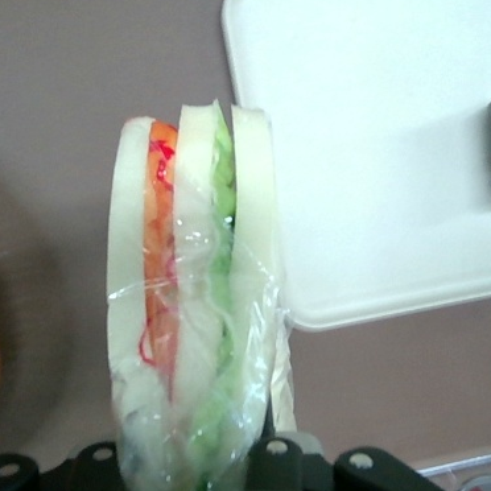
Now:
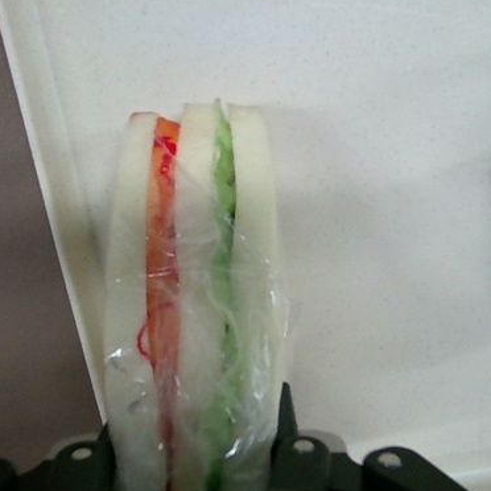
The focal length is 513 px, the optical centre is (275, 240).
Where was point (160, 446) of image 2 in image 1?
moved
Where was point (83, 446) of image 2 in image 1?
on the gripper
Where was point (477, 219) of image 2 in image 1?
[459, 144]
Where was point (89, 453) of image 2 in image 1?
on the gripper
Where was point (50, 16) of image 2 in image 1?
[246, 39]
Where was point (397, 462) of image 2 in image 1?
on the gripper
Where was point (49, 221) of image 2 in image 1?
hidden
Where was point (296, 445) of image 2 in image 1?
on the gripper
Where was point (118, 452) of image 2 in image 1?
on the gripper
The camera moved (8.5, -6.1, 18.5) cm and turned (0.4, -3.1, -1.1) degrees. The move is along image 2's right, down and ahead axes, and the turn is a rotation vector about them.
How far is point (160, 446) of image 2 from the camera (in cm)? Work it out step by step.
In image 1: it moved, so can't triangulate
Depth ≈ 11.7 cm
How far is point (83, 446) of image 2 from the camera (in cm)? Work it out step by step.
In image 1: it moves with the camera, so can't triangulate
Depth ≈ 11.5 cm
